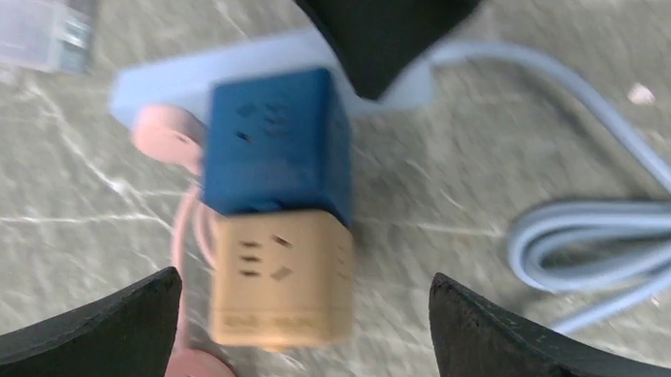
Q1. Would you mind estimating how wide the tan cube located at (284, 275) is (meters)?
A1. About 0.063 m across.

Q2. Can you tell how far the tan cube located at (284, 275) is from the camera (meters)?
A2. That's 0.175 m.

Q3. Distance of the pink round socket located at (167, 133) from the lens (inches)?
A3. It's roughly 8.7 in from the lens.

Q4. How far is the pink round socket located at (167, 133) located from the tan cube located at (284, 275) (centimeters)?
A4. That's roughly 10.7 cm.

